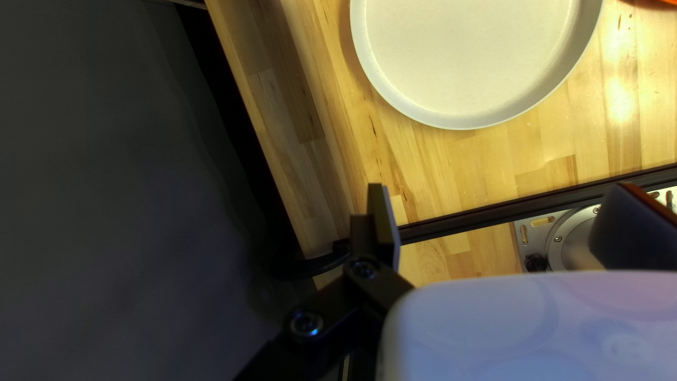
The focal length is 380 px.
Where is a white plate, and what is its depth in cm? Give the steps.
Position in the image: (465, 53)
Edge pixels: (361, 65), (575, 65)
Size in the image = 575 - 361 = 214 px
Real size ~ 22.9 cm
Depth = focal length * real size / size in the image = 380 * 22.9 / 214 = 40.7 cm
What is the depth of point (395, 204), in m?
0.491
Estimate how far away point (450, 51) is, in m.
0.415
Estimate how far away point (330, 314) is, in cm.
9.6
